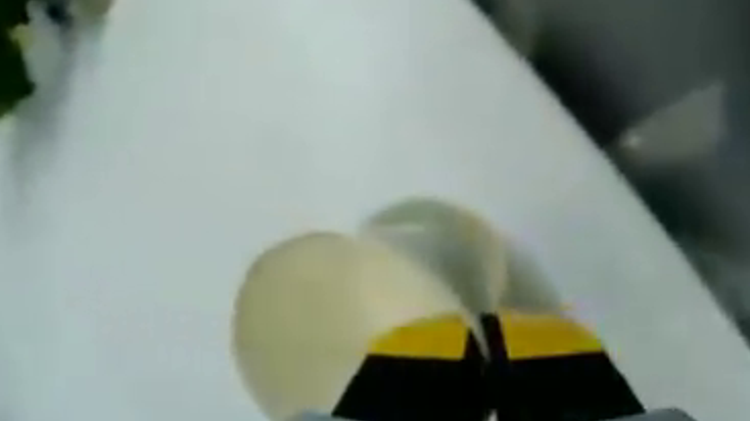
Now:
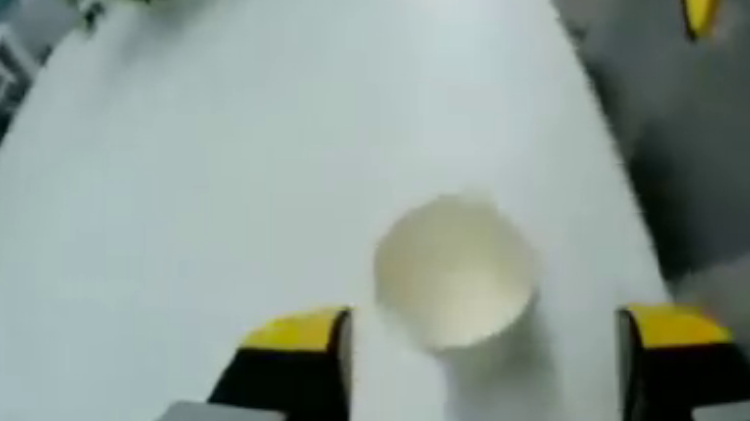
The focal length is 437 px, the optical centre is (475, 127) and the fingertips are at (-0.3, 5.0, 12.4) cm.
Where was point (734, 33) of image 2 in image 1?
out of view
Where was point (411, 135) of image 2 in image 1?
[310, 117]
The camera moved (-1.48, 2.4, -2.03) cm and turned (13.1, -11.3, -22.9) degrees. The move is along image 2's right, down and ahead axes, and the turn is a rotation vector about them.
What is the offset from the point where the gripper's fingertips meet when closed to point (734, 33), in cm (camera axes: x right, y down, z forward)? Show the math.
Same point in image 1: out of view, so can't triangulate
Estimated depth ~ 25.9 cm
Right of the camera ~ 18.0 cm
Down from the camera ~ -6.5 cm
From the fingertips = (right, down, depth) - fingertips = (18.0, -6.5, 25.9) - (-0.3, 5.0, 12.4) = (18.3, -11.5, 13.5) cm
Between the fingers? no
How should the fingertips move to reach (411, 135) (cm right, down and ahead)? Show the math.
Same point in image 1: (310, 117)
Lens distortion: too large to triangulate
Estimated depth ~ 37.6 cm
Right of the camera = (x - centre x) * depth / focal length = (411 - 475) * 37.6 / 437 = -5.5 cm
Down from the camera = (y - centre y) * depth / focal length = (135 - 127) * 37.6 / 437 = 0.7 cm
From the fingertips = (right, down, depth) - fingertips = (-5.5, 0.7, 37.6) - (-0.3, 5.0, 12.4) = (-5.2, -4.3, 25.2) cm
Between the fingers? no
